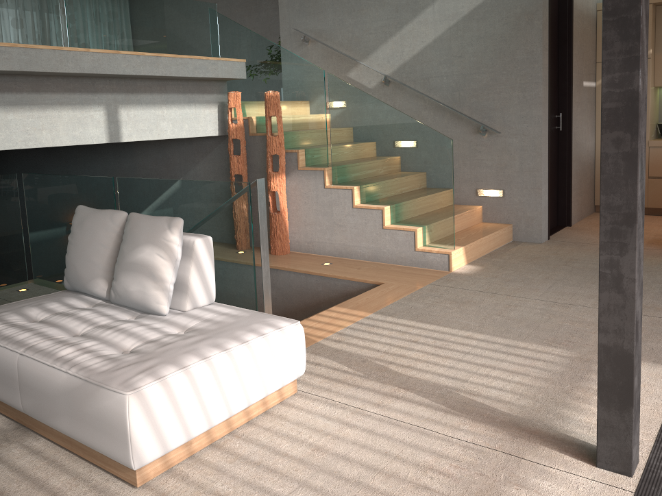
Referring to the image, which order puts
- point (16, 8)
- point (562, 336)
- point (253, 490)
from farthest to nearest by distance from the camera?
point (16, 8), point (562, 336), point (253, 490)

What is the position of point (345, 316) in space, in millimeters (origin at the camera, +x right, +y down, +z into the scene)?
(95, 458, 4158)

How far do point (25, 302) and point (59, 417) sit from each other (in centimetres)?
109

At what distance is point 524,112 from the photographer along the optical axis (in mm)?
5908

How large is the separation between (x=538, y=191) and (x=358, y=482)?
440cm

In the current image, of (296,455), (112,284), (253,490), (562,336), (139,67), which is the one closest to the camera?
(253,490)

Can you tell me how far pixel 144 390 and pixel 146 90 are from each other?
156 inches

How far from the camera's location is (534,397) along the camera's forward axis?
2.91 metres

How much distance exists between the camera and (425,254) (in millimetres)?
5285

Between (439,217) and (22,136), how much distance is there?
345 cm

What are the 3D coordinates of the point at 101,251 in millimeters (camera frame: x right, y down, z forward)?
(-1271, 16, 3351)

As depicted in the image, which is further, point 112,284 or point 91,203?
point 91,203

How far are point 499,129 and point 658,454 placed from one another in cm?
421

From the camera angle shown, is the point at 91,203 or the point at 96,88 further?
the point at 96,88

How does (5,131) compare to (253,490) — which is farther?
(5,131)

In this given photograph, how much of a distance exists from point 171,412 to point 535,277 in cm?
340

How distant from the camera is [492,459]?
2430 millimetres

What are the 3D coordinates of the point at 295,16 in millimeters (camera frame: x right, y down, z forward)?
(-448, -2879, 7329)

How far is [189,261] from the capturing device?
3.15 metres

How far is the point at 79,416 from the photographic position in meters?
2.40

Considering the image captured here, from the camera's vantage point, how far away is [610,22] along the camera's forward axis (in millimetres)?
1992

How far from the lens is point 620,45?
1988 mm

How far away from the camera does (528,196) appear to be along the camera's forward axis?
6066 millimetres
